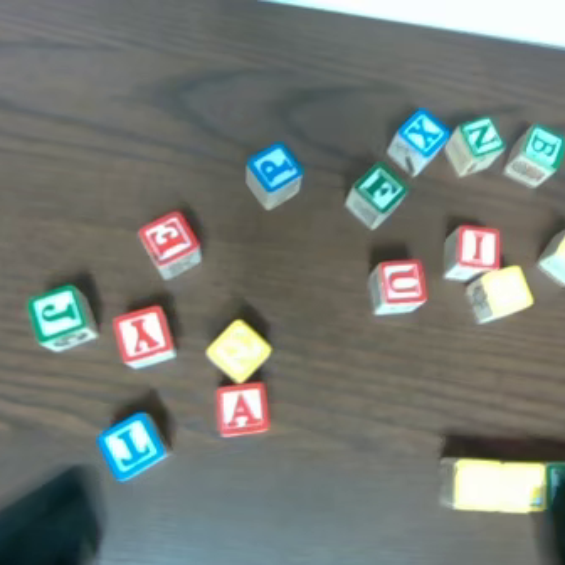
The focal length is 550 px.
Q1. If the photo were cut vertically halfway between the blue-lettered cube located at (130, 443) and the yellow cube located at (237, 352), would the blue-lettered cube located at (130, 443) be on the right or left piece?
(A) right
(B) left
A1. B

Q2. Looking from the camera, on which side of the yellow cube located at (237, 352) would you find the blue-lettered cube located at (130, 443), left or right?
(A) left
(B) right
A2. A

